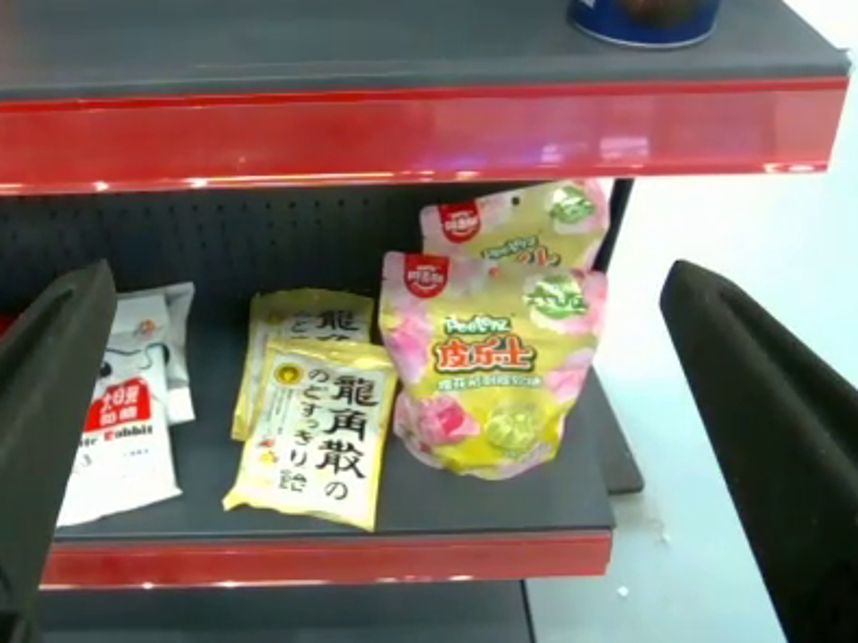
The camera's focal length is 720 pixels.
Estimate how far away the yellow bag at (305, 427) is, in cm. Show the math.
True size: about 11.9 cm
Endpoints: (256, 420), (383, 439)
Size in pixels = sqrt((383 - 256)^2 + (439 - 420)^2) = 128 px
Distance from the camera = focal length * true size / size in pixels = 720 * 11.9 / 128 = 66.9 cm
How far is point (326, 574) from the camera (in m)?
0.634
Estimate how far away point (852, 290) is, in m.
1.542
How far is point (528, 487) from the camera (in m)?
0.648
